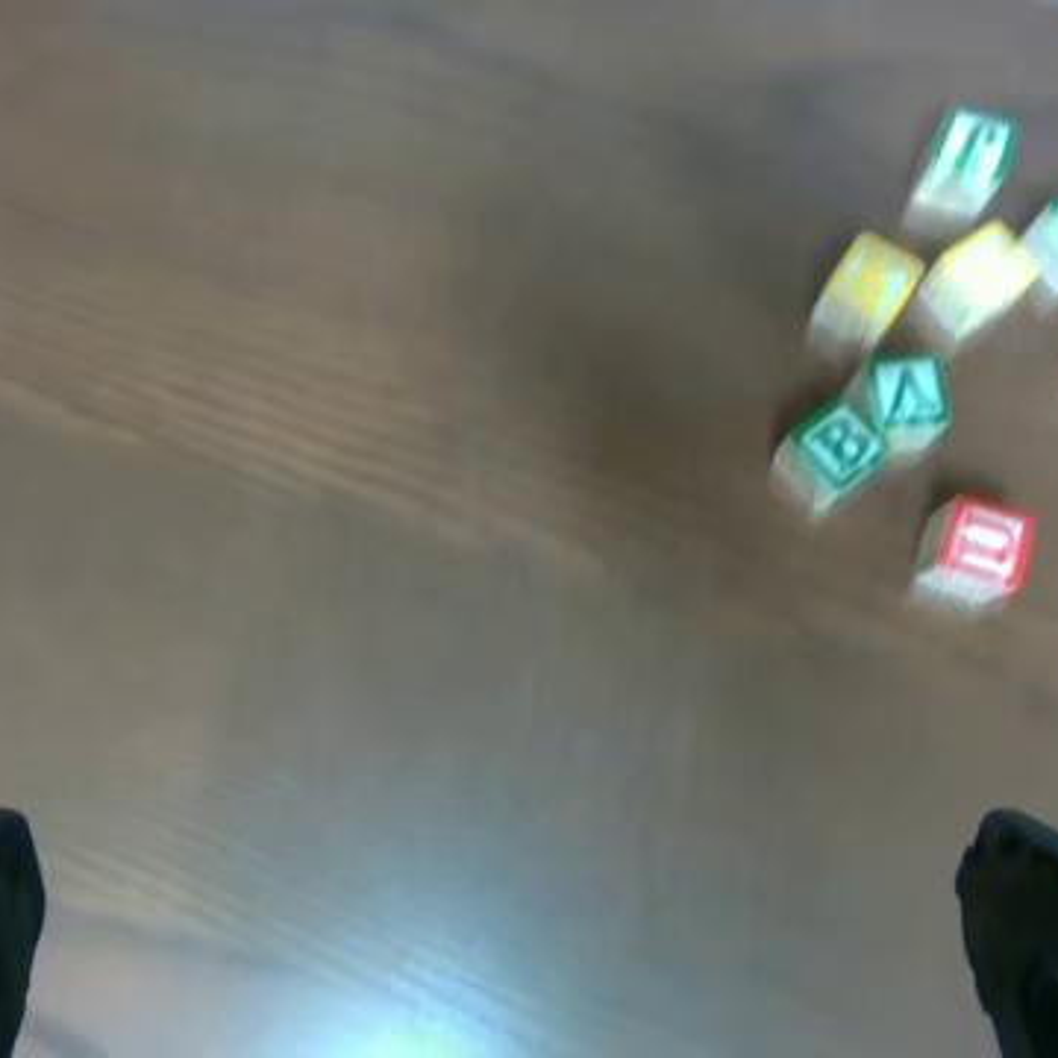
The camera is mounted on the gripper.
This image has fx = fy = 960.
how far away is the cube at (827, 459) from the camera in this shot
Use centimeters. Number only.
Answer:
37.3
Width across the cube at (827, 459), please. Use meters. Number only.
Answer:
0.043
